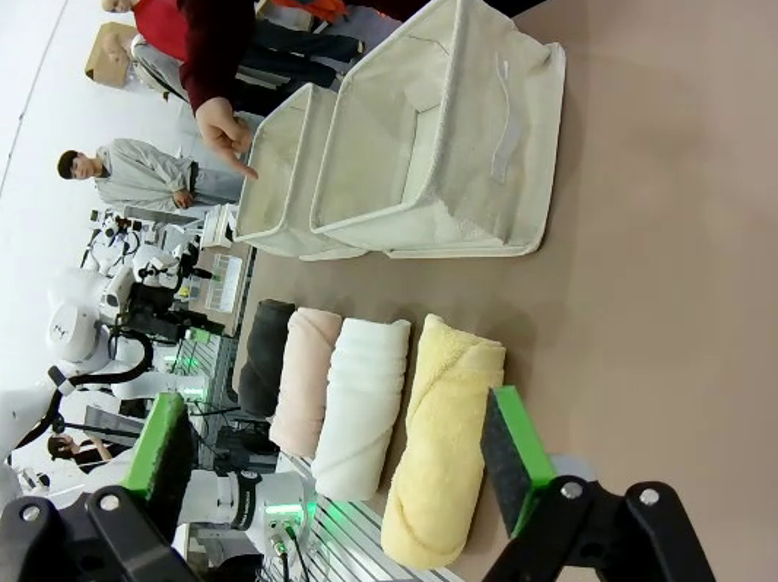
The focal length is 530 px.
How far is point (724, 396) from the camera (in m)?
0.271
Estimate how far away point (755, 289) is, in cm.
26.6
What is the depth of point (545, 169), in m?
0.454
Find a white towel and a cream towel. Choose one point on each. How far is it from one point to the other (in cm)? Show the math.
White towel: at (370, 356), depth ≈ 57.3 cm
Cream towel: at (311, 328), depth ≈ 73.0 cm
Offset across the image ≈ 7.5 cm
Depth offset = 73.0 - 57.3 = 15.7 cm
Straight-line distance = √(offset across the image² + depth offset²) = √(7.5² + 15.7²) = 17.4 cm
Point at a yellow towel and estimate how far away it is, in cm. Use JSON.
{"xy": [438, 474], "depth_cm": 42.2}
